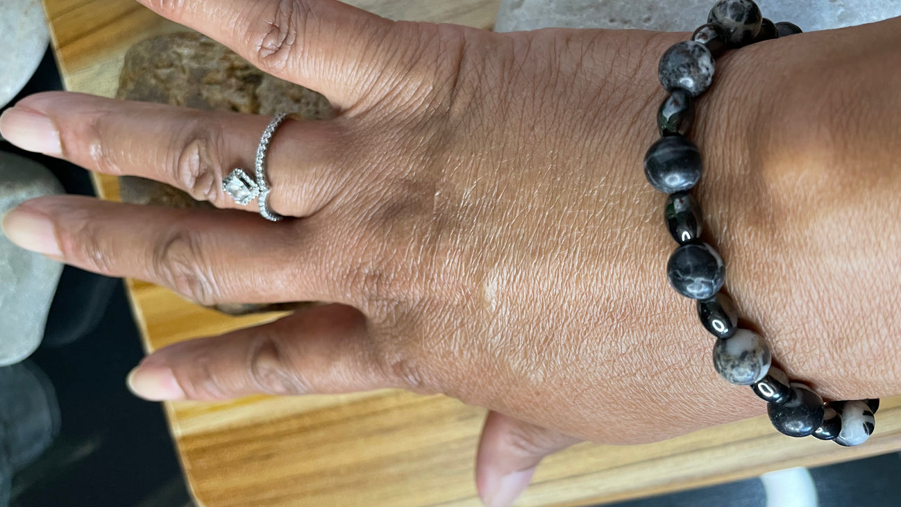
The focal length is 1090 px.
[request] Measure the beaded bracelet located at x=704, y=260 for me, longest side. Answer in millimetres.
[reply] 64
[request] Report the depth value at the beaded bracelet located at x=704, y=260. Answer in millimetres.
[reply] 168
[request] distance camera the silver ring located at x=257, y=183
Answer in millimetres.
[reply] 216
